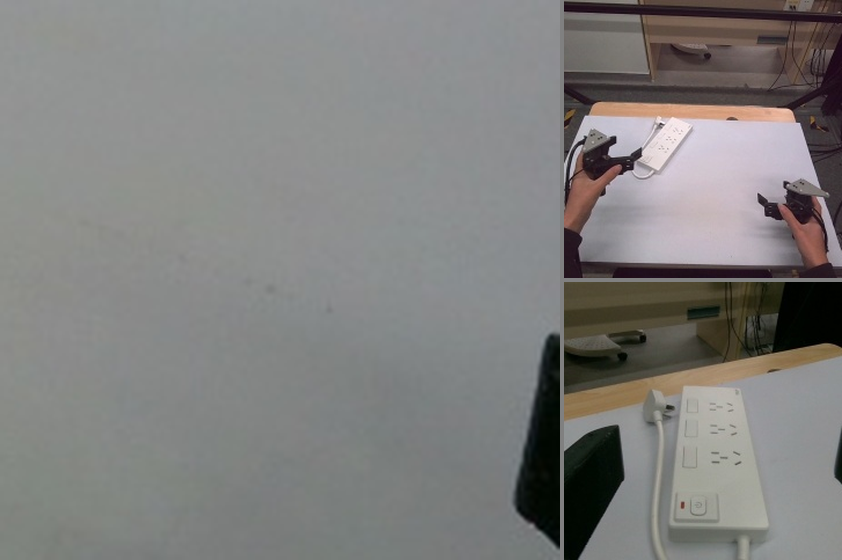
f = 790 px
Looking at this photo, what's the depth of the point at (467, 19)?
That's 294mm.
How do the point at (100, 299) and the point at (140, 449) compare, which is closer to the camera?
Going with the point at (140, 449).
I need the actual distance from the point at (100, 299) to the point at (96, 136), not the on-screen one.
Close to 67mm.
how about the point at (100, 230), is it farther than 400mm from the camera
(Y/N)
N
